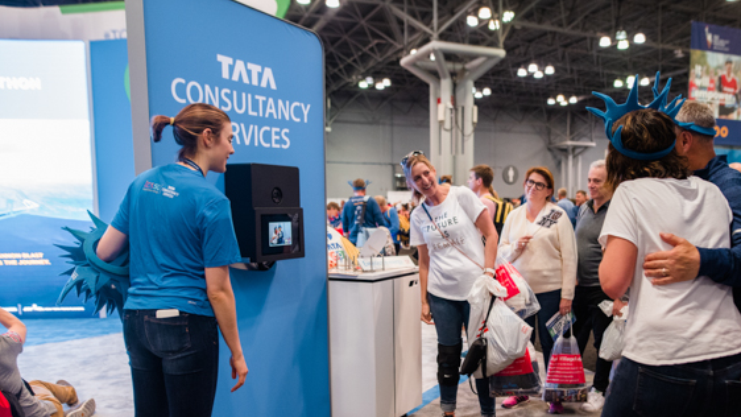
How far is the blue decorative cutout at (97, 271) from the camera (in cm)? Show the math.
Opposite edges: (95, 216), (95, 312)
True size ≈ 33.6 cm
Size in the image = 312 − 216 = 96 px
Focal length ≈ 570 px
Depth = focal length × true size / size in the image = 570 × 33.6 / 96 = 199.5 cm
